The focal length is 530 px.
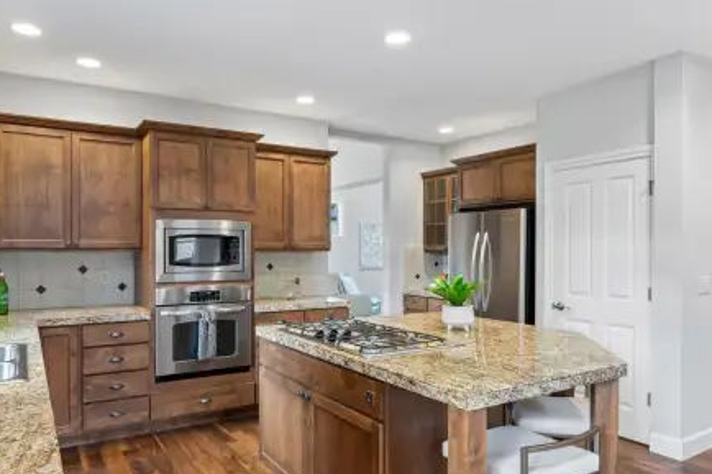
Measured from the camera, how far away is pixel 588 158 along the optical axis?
13.7 ft

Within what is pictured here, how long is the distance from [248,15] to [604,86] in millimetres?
2700

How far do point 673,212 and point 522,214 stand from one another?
1.18 m

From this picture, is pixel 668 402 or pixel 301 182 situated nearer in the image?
pixel 668 402

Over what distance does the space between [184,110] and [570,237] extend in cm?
335

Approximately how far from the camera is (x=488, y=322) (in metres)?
3.30

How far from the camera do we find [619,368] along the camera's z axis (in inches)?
83.3

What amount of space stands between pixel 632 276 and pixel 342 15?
268 cm

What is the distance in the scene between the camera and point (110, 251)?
13.7 feet

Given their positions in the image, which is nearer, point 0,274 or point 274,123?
point 0,274

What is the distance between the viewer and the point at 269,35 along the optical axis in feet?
10.7

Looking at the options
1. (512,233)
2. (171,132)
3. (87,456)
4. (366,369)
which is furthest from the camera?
(512,233)

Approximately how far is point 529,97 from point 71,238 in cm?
384

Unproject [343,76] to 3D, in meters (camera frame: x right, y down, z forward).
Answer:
(-0.10, -1.19, 4.02)

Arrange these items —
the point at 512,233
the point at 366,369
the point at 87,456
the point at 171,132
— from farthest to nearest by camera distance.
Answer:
1. the point at 512,233
2. the point at 171,132
3. the point at 87,456
4. the point at 366,369

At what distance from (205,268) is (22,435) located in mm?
2806

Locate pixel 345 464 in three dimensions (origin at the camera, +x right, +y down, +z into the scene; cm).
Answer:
(-5, 99, 224)

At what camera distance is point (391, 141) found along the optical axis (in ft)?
20.9

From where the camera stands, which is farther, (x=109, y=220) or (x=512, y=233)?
(x=512, y=233)

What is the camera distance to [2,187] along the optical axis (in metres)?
3.55

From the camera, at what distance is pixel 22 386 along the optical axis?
163 centimetres

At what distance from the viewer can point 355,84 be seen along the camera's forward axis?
4223 mm

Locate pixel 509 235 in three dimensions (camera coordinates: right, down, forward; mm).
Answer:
(1321, -5, 4723)
